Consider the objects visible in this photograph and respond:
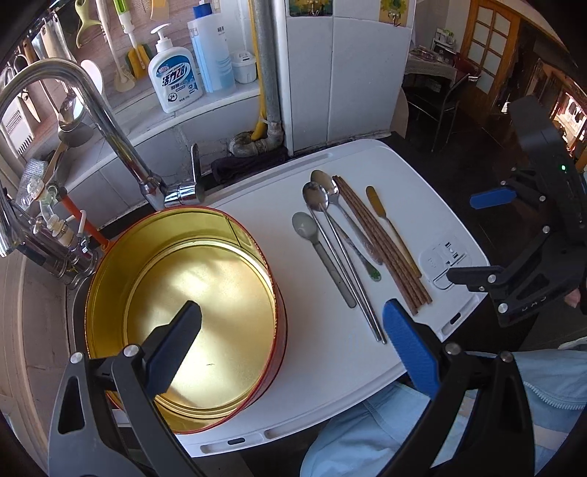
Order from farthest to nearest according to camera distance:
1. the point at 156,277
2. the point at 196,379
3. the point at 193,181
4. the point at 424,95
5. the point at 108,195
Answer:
1. the point at 424,95
2. the point at 108,195
3. the point at 193,181
4. the point at 156,277
5. the point at 196,379

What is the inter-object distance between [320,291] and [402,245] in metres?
0.14

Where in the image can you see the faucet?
(110, 121)

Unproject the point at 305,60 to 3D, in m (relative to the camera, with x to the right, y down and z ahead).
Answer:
(0.024, -0.309, 0.295)

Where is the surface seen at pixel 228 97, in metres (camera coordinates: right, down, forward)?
(-0.124, -0.283, 0.366)

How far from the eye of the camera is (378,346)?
0.24m

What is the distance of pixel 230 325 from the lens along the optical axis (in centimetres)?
26.7

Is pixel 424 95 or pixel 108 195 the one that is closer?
pixel 108 195

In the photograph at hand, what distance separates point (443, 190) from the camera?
423 mm

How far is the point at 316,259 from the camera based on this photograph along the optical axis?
1.003 ft

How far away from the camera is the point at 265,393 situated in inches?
8.88

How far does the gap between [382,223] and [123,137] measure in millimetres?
409

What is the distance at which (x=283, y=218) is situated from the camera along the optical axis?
0.34 metres

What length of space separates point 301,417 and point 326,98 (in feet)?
1.73

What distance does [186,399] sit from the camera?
0.22 meters

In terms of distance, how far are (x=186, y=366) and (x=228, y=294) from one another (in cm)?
11.7

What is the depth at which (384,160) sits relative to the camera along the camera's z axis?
1.299ft

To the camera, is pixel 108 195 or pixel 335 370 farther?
pixel 108 195
